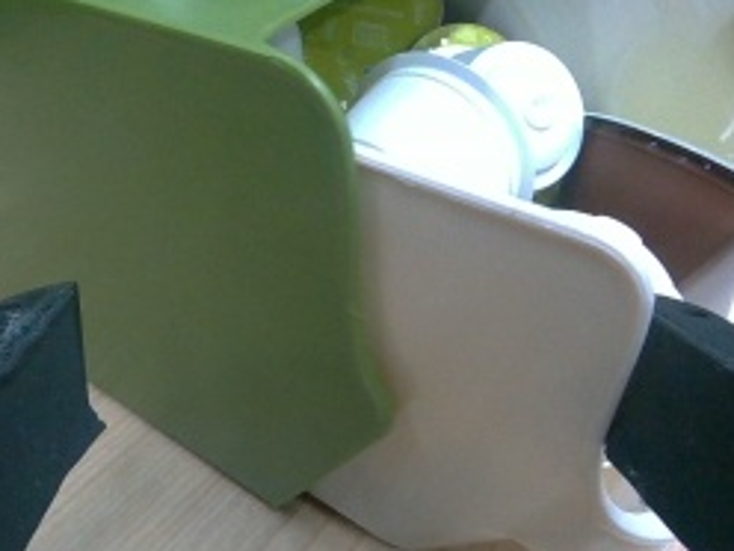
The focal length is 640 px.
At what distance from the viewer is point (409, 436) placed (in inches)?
5.05

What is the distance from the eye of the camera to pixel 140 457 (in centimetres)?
18.0

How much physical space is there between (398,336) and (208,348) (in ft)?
0.178

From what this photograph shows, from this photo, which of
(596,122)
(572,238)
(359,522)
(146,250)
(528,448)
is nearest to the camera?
(572,238)

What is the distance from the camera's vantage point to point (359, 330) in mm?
111

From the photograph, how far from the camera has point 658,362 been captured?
0.265ft

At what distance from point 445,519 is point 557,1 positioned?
0.469 feet

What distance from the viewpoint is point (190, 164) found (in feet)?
0.352

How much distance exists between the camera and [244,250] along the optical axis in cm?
11.3

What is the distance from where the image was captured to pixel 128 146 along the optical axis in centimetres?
11.4

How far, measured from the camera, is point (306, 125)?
89mm

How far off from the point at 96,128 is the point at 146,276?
0.035 metres

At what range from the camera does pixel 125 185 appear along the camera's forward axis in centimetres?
12.1

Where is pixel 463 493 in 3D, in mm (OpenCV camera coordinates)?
(19, 44, 130)

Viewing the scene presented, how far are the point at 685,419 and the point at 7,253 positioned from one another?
171 mm

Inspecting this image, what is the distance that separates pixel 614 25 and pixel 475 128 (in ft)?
0.185

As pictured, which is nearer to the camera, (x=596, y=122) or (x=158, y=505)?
(x=158, y=505)

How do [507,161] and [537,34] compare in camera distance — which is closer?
[507,161]

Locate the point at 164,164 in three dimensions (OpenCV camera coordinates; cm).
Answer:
(-3.6, -2.0, 11.1)

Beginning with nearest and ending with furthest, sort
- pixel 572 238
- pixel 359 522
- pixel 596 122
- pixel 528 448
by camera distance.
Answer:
pixel 572 238 → pixel 528 448 → pixel 359 522 → pixel 596 122

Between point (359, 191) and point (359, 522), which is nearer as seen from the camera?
point (359, 191)

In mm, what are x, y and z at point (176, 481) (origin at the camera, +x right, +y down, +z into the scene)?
(-55, 59, 176)

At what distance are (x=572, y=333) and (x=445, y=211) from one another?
0.072ft
